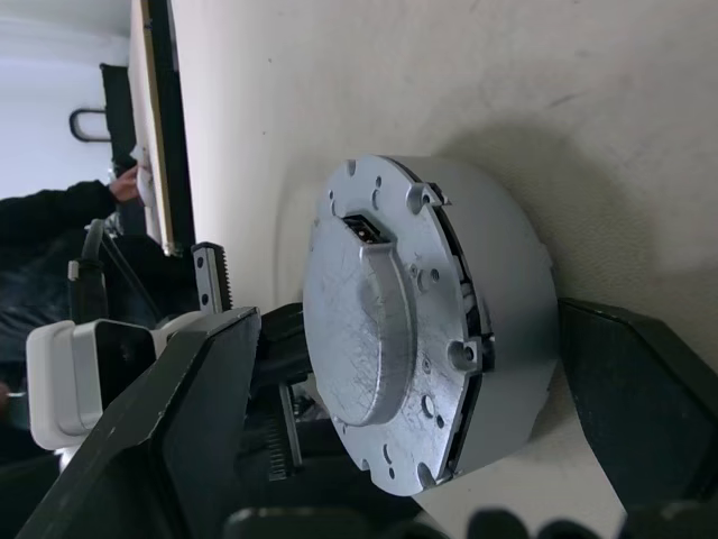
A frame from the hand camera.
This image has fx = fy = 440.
Q1. Could you check which is nearer to the camera, the spot at (291,347) or the housing near (494,338)?
A1. The housing near (494,338).

Q2. Can you see whether the spot at (448,396) or the spot at (75,361) is farther from the camera?
A2. The spot at (75,361).

Q3. Say which is nearer to the lens: the spot at (331,275) or the spot at (412,292).
A3. The spot at (412,292).

Q4. Need depth of the spot at (661,434) from the camera.
A4. 68 millimetres.

Q5. What's the as-the-crow-flies distance from the spot at (477,107) to the housing near (494,338)?
A5. 67 millimetres.

Q6. So how far away from us is the spot at (477,107) in this picture?
A6. 119 millimetres.

Q7. Kindly provide the distance between the spot at (448,396) and the spot at (661,434).
A7. 35 millimetres.

